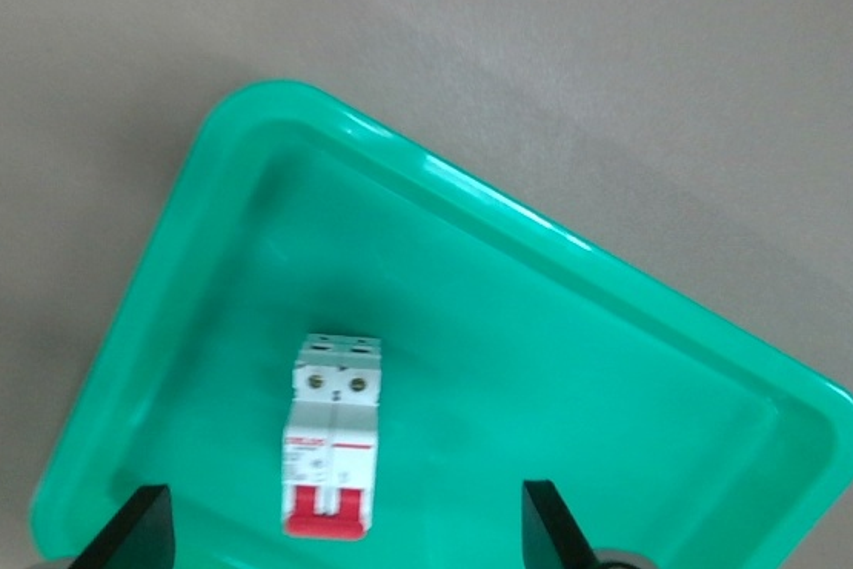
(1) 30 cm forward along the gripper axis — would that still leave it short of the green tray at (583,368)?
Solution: nope
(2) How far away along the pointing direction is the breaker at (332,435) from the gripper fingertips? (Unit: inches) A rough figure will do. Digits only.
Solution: 3
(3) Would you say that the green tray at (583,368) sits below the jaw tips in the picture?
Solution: nope
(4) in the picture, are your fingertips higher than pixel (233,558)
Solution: yep
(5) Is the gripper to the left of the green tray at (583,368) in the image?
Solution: yep
